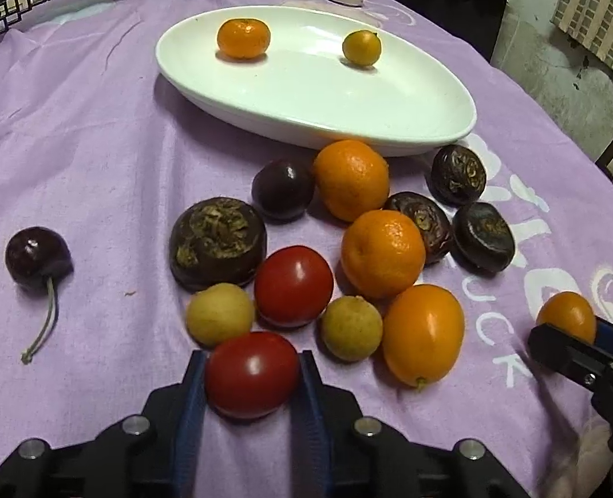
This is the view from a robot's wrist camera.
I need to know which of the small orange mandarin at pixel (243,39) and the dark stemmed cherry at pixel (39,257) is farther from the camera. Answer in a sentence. That would be the small orange mandarin.
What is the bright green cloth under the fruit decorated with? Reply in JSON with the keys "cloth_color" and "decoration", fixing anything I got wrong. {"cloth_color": "purple, not bright green", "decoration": "white printed letters and shapes"}
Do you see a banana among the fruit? No, there is no banana in view.
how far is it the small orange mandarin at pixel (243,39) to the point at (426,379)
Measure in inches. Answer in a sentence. I'd say 10.6 in.
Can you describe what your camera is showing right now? Assorted small red, orange, yellowish and dark fruits are scattered on a printed cloth near a pale dish, with black gripper jaws in the foreground.
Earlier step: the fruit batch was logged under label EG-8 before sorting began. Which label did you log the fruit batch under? Label EG-8.
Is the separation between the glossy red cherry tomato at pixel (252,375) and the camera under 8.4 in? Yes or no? Yes
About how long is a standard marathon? A standard marathon is about 42.2 kilometres long.
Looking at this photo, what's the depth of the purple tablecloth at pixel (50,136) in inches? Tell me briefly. Approximately 7.1 in.
